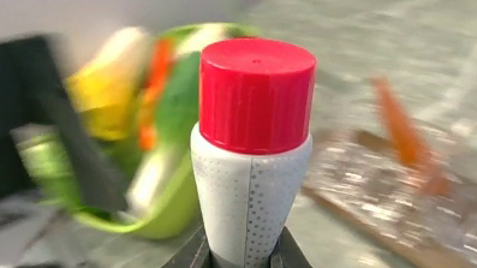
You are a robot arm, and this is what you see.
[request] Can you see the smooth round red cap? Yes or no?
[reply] yes
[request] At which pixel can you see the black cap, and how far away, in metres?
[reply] This photo doesn't show any black cap.
